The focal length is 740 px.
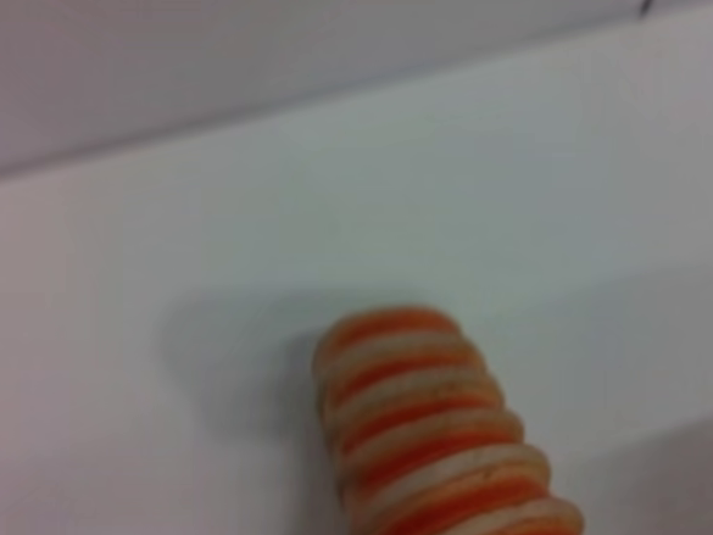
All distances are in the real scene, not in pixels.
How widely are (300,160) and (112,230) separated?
105 millimetres

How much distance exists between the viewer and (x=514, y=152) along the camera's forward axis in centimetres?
40.6

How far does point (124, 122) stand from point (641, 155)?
0.910 feet

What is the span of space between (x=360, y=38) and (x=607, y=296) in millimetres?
183

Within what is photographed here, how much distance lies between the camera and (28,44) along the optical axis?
0.334 metres

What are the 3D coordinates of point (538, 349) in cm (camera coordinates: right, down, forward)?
(8.7, 3.9, 35.8)

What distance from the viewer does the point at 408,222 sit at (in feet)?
1.272

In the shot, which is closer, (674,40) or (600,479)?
(600,479)

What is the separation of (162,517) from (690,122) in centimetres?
34.0

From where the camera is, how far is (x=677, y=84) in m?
0.425

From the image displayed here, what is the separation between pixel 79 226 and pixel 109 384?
90 mm

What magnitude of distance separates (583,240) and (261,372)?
0.176 m

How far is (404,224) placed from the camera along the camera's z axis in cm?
38.7

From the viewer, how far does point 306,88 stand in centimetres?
41.4

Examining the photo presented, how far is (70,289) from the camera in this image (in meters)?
0.373

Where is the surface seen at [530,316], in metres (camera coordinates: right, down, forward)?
(0.085, 0.024, 0.365)

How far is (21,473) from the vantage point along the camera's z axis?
0.333 m

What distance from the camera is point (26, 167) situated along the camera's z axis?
0.407m

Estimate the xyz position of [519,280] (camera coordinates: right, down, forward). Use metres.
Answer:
(0.082, 0.007, 0.373)
